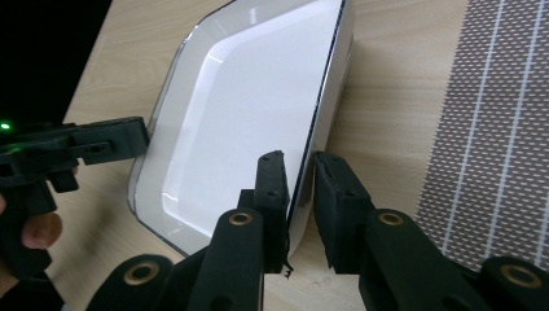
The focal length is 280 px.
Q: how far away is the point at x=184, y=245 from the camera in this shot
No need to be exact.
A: 16 cm.
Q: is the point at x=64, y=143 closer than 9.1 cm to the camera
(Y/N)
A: N.
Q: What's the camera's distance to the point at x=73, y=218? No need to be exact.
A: 31 cm.
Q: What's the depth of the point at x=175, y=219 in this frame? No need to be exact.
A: 19 cm.
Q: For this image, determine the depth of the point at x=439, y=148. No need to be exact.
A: 12 cm.
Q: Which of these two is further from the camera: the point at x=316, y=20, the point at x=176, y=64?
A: The point at x=176, y=64.
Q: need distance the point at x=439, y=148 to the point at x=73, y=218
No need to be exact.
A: 36 cm.
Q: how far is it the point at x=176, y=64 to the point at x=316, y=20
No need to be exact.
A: 12 cm.
